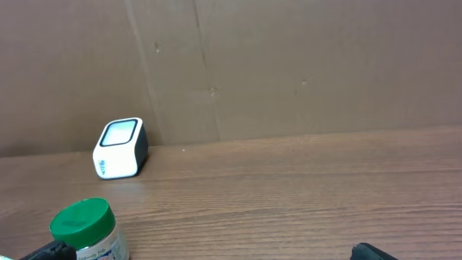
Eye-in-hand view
To end up at the white box-shaped scanner at pixel x=120, y=154, does the jar at pixel x=83, y=225 have to move farther from the camera or closer to it? farther
Moving the white box-shaped scanner at pixel x=120, y=154 toward the jar at pixel x=83, y=225: up or down, as seen in the picture? down
Would you say the white box-shaped scanner at pixel x=120, y=154 is wider than 53 millimeters? Write 1 for yes and 0 for no. 1
In this wrist photo, which way must the jar at pixel x=83, y=225 be shifted sideways to sit at the horizontal centre? right
Would moving the white box-shaped scanner at pixel x=120, y=154 left or right bring it to the horizontal centre of the image? right
